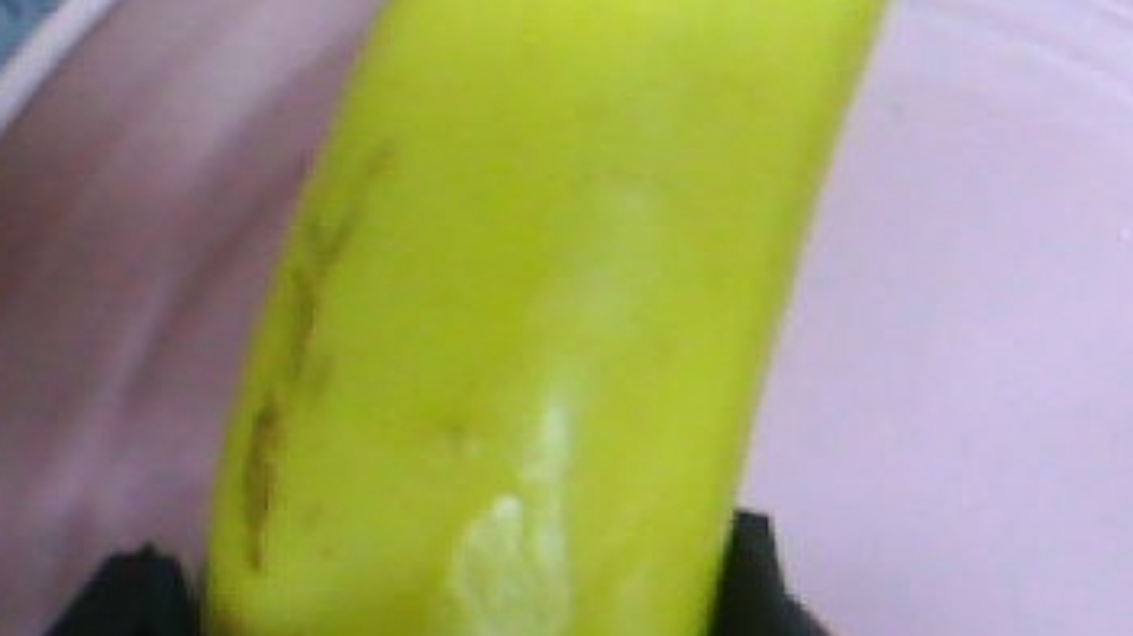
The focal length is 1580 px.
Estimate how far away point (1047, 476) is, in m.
0.163
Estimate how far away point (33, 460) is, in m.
0.135
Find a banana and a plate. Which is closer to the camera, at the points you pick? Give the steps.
Banana: at (476, 495), depth ≈ 10.3 cm
Plate: at (1128, 456), depth ≈ 16.5 cm
Compare the depths: 10.3 < 16.5
Closer to the camera: banana
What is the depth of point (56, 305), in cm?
13.3
